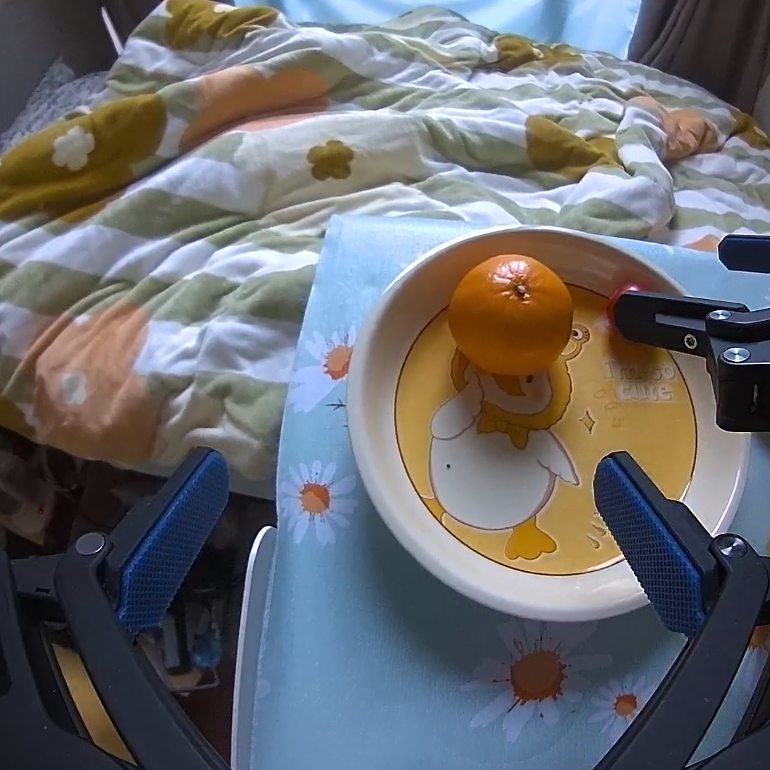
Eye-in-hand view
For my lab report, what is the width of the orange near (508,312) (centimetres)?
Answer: About 5.6 centimetres
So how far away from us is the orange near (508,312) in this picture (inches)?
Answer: About 7.2 inches
